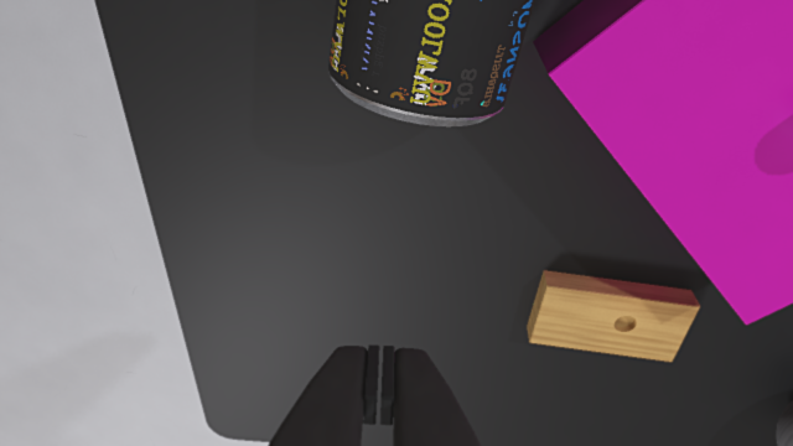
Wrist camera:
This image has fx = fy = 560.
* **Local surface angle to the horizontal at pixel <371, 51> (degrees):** 29
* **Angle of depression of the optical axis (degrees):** 58
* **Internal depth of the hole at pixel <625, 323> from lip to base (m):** 0.004
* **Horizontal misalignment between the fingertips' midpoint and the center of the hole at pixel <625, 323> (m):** 0.148
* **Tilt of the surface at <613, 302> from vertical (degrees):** 89
